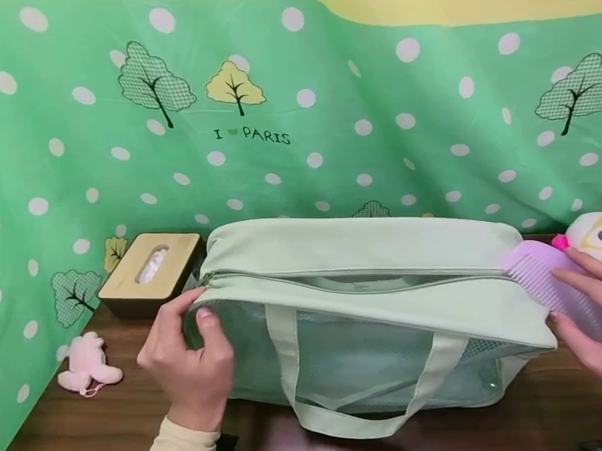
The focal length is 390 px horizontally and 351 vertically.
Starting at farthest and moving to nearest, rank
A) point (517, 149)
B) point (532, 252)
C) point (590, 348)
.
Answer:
1. point (517, 149)
2. point (532, 252)
3. point (590, 348)

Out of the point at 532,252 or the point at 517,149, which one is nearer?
the point at 532,252

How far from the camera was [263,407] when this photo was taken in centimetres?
50.5

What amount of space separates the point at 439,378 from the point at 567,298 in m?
0.138

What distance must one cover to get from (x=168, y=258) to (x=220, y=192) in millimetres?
149

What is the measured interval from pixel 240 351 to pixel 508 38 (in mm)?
541

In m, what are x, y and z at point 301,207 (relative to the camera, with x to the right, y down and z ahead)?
(0.003, -0.034, 0.699)

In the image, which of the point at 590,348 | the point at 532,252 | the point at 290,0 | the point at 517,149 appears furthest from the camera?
the point at 517,149

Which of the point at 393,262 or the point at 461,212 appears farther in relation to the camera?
the point at 461,212

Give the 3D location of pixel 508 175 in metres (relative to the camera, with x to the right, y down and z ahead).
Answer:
(0.315, -0.086, 0.565)

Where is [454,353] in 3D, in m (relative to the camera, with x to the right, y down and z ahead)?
(0.126, 0.117, 0.303)

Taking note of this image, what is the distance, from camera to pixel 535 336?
291 mm

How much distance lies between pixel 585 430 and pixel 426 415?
18.6cm

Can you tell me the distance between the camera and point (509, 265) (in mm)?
329

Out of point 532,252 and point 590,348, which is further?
point 532,252

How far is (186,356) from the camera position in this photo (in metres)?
0.337

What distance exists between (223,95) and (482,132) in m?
0.356

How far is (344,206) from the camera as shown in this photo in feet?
2.251

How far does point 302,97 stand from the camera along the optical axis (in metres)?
0.547

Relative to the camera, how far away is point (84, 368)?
0.567 metres

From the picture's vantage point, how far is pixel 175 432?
13.72 inches

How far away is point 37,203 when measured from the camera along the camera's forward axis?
0.581 metres

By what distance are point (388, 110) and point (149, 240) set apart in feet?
1.530
